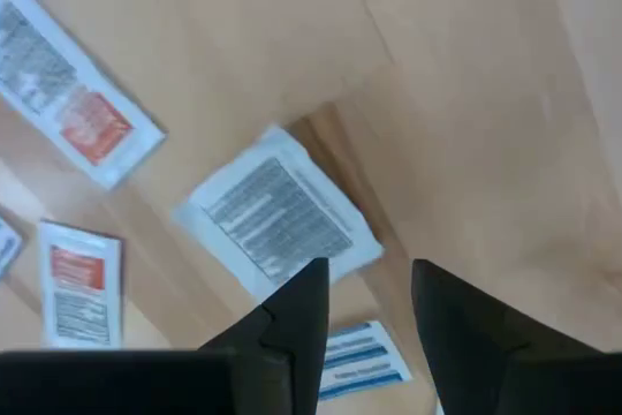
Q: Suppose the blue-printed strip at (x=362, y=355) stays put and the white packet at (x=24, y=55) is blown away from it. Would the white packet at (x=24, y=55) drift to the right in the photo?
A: no
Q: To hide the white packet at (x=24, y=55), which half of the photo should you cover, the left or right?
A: left
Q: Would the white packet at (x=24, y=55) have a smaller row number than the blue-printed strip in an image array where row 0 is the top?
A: yes
